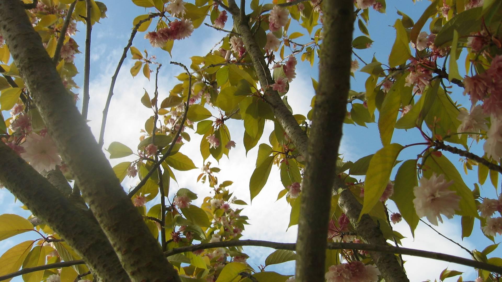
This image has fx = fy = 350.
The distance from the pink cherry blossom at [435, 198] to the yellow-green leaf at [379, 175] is 5.8 centimeters.
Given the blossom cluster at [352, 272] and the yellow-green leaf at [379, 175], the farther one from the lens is the blossom cluster.
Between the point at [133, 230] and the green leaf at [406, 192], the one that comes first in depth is the point at [133, 230].
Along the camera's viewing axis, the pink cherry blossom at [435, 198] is 35.6 centimeters out.
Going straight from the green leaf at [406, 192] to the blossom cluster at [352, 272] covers 18.5 centimeters.
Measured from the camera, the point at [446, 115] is 47.4 centimeters away.
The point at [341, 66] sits 20.7 centimeters from the camera.
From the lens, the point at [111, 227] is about 32.5 centimeters away.
